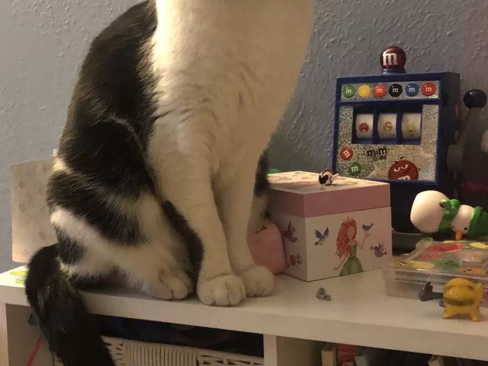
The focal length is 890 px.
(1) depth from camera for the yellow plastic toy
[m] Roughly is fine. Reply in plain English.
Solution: Depth: 0.79 m.
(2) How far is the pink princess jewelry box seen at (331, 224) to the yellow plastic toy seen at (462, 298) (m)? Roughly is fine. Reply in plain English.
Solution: My estimate is 0.18 m.
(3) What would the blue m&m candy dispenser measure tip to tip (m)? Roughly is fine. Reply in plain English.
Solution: About 0.21 m, I think.
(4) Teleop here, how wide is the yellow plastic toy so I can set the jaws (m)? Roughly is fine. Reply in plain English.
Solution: Looks like 0.04 m.
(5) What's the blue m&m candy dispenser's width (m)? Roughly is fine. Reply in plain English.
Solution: Approximately 0.14 m.
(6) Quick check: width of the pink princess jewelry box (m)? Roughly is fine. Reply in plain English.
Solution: 0.11 m, roughly.
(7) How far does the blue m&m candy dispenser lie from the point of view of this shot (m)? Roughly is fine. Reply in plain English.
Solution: Around 1.01 m.
